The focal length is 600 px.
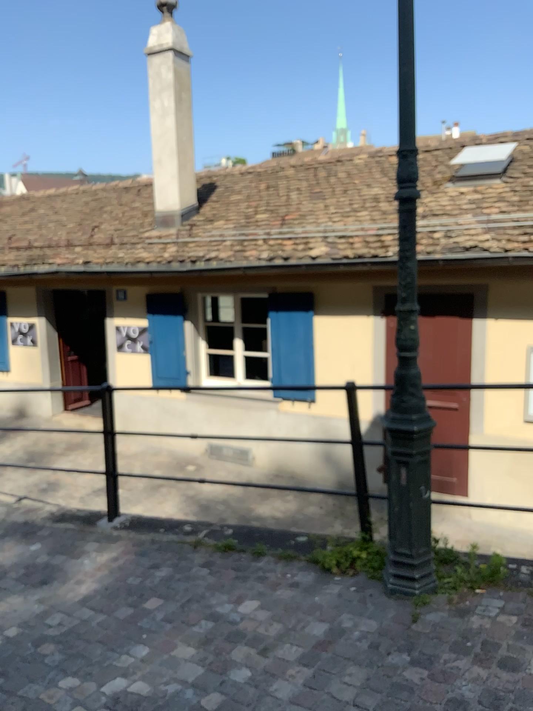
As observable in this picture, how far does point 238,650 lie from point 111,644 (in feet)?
2.02

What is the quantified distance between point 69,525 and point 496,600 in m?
3.05

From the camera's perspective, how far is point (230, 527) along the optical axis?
3953 mm

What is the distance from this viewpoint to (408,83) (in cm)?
266

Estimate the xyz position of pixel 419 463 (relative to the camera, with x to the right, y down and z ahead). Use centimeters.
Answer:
(71, 51, 280)

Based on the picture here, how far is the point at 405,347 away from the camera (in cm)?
277

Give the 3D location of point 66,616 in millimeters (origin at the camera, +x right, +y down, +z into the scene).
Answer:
(-1025, 1342, 3062)

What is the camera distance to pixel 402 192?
8.83 feet

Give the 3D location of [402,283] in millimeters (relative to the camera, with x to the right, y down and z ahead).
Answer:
(624, -324, 2777)

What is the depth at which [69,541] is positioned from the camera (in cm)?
414

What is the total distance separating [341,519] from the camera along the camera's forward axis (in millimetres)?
3732

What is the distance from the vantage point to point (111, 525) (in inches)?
172

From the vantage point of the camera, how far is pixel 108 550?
154 inches

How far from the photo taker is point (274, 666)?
97.5 inches

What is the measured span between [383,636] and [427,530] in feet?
1.87

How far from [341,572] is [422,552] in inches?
19.8

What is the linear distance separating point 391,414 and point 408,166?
1.13 m

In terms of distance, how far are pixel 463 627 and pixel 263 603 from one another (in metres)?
0.95
